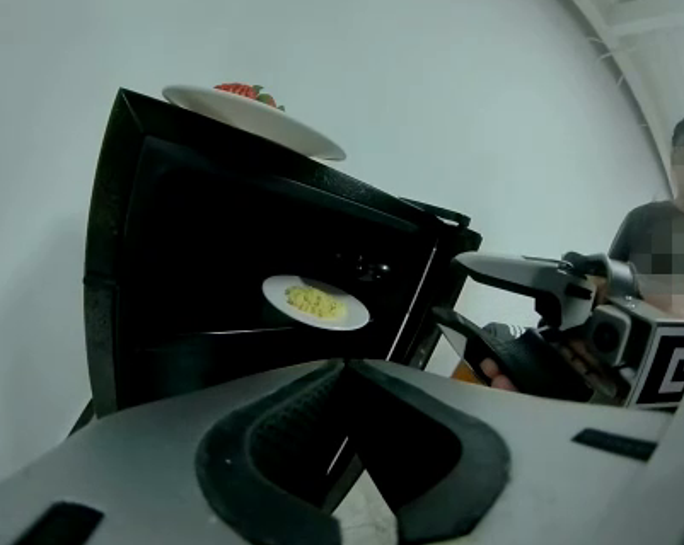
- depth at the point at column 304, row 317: 30.6 cm
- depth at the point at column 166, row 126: 11.2 cm
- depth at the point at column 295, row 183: 18.3 cm
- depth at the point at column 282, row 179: 17.5 cm
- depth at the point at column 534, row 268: 16.4 cm
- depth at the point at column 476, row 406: 7.2 cm
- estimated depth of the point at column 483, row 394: 7.8 cm
